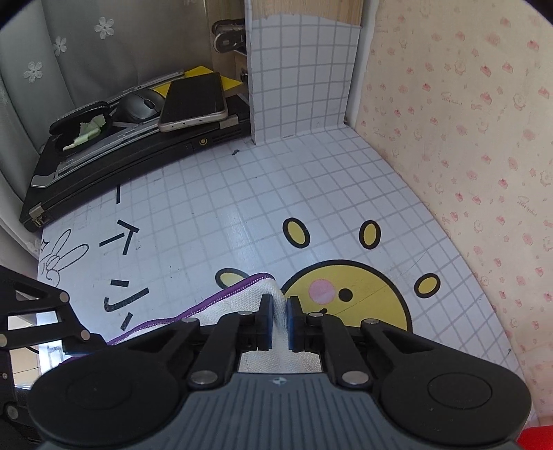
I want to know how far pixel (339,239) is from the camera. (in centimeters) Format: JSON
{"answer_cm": 23.0}
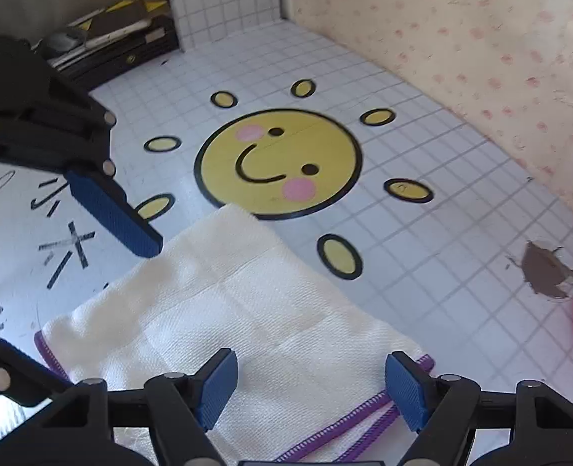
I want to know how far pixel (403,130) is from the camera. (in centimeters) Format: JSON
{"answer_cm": 27.6}
